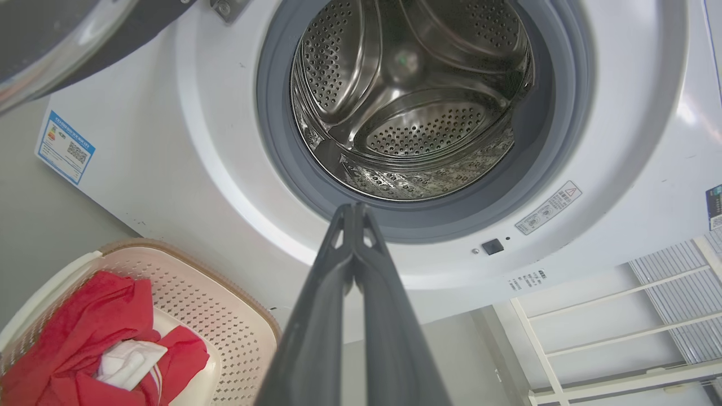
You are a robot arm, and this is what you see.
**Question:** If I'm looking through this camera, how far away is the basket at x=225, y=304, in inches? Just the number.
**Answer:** 17.0

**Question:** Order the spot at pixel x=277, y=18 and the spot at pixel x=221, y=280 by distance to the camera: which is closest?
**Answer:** spot at pixel x=277, y=18

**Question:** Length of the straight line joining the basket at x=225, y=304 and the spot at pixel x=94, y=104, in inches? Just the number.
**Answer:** 12.6

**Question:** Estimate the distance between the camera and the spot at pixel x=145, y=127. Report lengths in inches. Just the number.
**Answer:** 13.1

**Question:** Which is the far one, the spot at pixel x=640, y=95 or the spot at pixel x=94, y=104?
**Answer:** spot at pixel x=94, y=104

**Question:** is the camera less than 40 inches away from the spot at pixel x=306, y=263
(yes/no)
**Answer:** yes

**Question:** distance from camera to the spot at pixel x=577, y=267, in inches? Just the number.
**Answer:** 14.1

